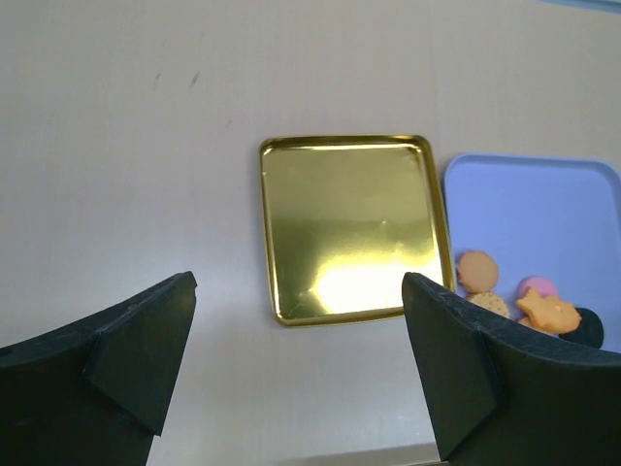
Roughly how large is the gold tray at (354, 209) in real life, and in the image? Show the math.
Actual span ≈ 17.7 cm
Edges: (350, 135), (364, 319)
Apparent span = √((364 − 350)² + (319 − 135)²) = 185 px
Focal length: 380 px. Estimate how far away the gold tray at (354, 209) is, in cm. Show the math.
Depth = focal length × actual span ÷ apparent span = 380 × 17.7 ÷ 185 = 36.4 cm
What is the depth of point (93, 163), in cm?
33.1
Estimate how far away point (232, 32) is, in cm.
37.9
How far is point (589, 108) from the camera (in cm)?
44.5
